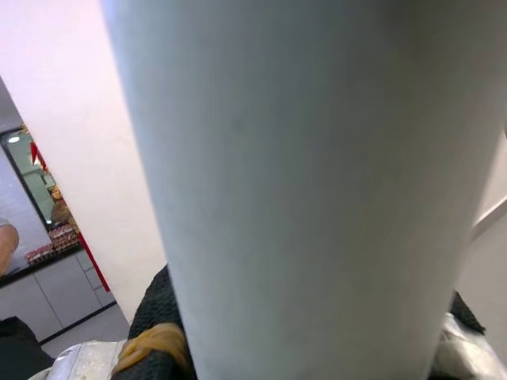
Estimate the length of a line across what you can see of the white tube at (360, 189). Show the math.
Physical size ~ 5.7 cm
Opposite edges: (150, 189), (480, 189)
Size in pixels = 480 - 150 = 330 px
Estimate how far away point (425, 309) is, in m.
0.056
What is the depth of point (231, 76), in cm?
4.1
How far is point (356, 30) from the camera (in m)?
0.038
